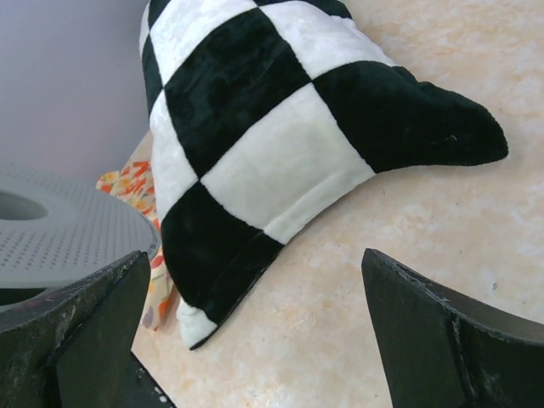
To be level with the black-and-white checkered plush cushion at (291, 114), the gripper must still advance 0.22 metres.
Seen from the wrist camera, the black-and-white checkered plush cushion is offset from the fingertips by 0.03 metres to the right.
